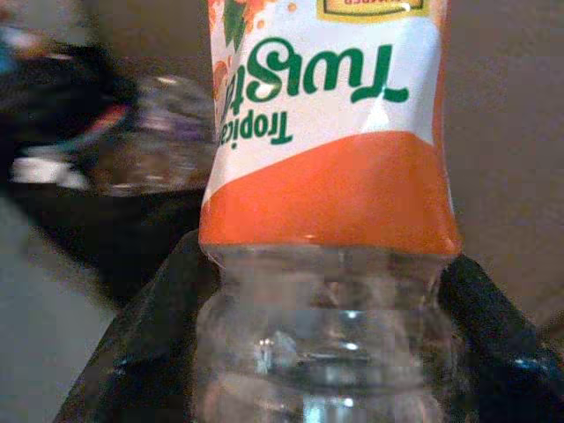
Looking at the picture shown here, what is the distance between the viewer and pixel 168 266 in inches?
2.94

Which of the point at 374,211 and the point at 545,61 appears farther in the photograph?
the point at 545,61

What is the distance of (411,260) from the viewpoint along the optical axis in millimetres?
64

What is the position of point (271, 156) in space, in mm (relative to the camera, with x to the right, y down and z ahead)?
(-2, -10, 64)

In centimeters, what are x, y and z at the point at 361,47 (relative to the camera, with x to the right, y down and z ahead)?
(1.3, -2.9, 6.3)

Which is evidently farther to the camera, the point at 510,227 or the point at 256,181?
the point at 510,227

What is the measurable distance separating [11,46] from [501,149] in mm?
1022

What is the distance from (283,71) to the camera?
6.6 centimetres

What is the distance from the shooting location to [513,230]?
437 mm

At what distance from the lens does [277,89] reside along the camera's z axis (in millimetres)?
66

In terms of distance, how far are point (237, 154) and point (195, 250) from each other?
0.024m

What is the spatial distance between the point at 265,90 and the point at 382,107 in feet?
0.071

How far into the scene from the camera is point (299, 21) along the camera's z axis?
2.58 inches

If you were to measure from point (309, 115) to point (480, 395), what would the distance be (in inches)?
2.36

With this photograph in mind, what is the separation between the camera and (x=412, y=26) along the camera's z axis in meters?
0.063

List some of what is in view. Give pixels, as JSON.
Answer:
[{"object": "clear ribbed plastic bottle", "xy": [329, 176]}]

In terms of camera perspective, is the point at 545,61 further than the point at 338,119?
Yes

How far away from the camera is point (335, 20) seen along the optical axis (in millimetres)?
64
